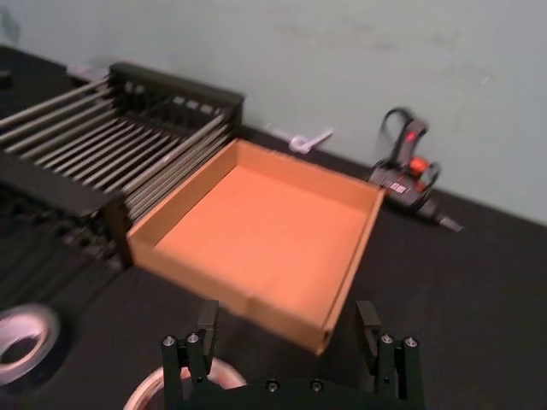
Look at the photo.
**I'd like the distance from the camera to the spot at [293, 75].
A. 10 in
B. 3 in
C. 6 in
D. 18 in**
D.

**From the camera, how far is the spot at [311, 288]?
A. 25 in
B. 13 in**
B.

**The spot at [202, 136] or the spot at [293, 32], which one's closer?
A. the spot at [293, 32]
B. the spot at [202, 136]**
B.

